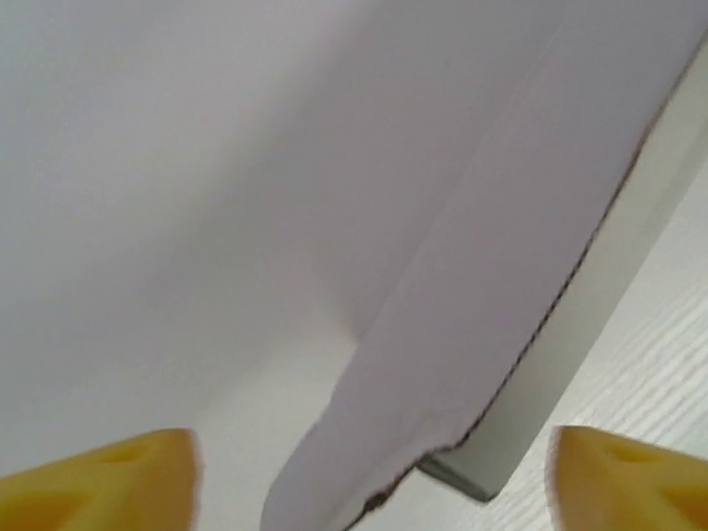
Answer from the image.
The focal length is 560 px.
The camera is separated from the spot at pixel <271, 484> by 22 centimetres.
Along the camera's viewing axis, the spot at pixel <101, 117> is 23 centimetres out.
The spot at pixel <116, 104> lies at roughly 23 centimetres from the camera.
